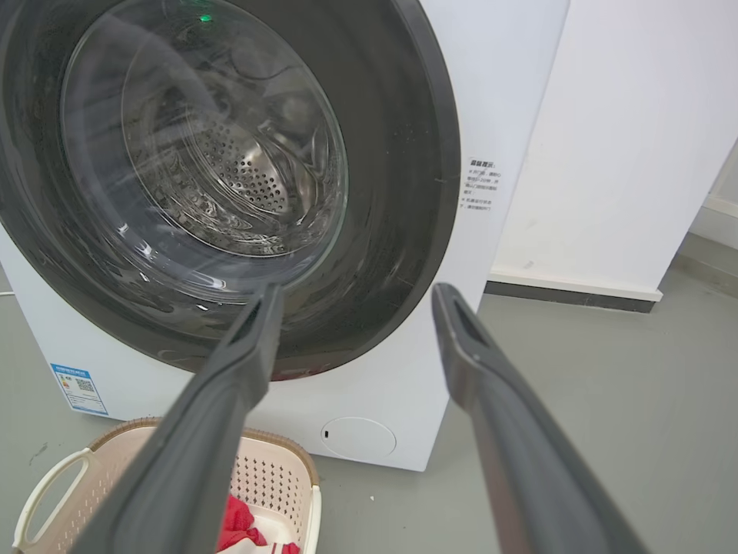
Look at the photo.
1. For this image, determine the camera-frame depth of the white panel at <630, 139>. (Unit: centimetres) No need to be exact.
roughly 88cm
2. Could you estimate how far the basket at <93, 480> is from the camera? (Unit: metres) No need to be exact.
roughly 0.46m
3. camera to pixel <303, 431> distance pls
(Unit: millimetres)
roughly 590mm
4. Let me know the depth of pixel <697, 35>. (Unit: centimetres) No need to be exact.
roughly 75cm
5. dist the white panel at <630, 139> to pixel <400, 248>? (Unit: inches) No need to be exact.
roughly 32in
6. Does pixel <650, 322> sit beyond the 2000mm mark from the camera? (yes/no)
no
